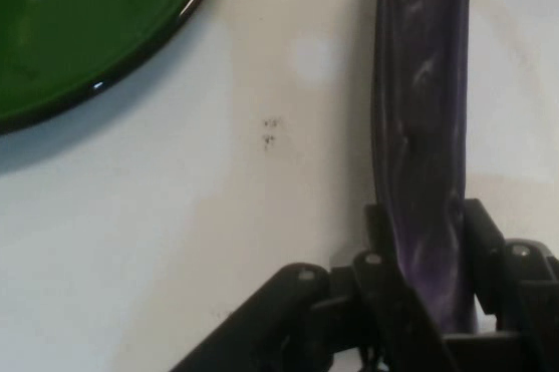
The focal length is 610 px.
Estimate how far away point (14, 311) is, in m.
0.231
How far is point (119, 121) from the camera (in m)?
0.257
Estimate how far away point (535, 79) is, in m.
0.249
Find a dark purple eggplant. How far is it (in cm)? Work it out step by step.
Position in the image: (437, 87)
Endpoints: (372, 120), (464, 119)
Size in pixels = sqrt((464 - 372)^2 + (120 - 119)^2) = 92 px
True size ≈ 2.9 cm
Depth = focal length * true size / size in pixels = 610 * 2.9 / 92 = 19.2 cm
